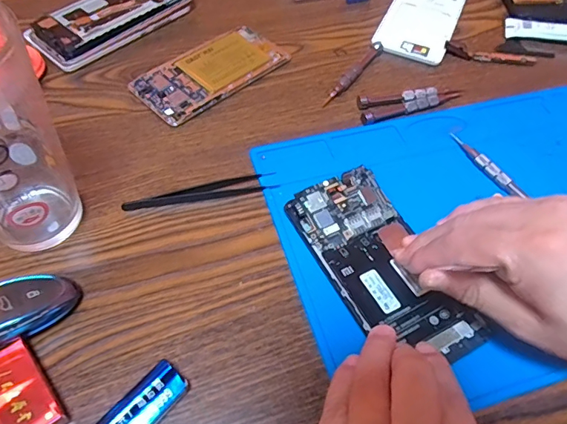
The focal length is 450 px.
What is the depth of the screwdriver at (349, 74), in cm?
42.8
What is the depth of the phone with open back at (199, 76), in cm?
42.2
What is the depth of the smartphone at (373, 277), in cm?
30.7
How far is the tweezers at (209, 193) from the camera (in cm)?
34.4
